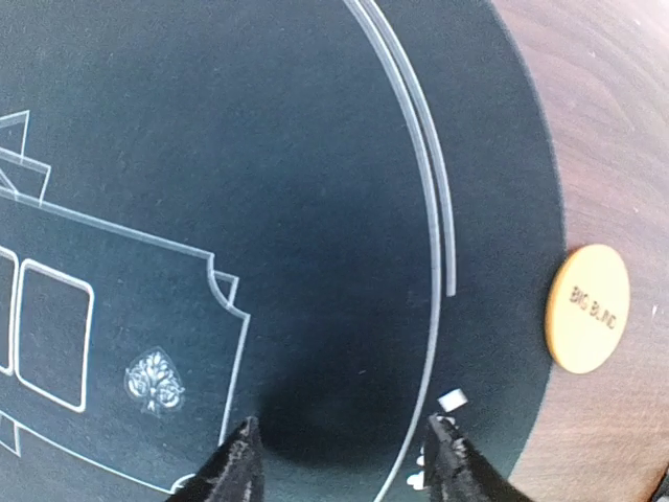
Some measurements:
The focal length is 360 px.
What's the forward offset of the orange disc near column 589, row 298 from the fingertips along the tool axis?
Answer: 3.0 cm
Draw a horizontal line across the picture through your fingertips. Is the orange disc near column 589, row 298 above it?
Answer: yes
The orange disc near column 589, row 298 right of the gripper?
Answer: yes
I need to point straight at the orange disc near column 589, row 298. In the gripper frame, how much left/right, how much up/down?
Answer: 9.1 cm to the right, then 2.6 cm up
